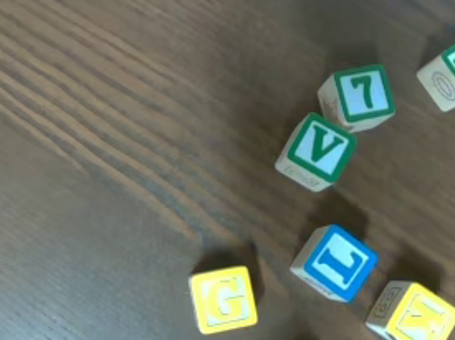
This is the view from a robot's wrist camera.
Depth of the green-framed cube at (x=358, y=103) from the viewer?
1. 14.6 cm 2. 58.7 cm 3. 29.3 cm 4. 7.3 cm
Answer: 3
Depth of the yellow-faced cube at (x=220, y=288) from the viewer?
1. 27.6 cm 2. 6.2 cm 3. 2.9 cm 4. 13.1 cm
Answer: 1
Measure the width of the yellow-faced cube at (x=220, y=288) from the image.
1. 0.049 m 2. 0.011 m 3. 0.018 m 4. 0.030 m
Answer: 4
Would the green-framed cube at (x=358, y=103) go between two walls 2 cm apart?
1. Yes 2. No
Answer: 2
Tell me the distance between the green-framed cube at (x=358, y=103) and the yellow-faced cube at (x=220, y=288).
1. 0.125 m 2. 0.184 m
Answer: 1
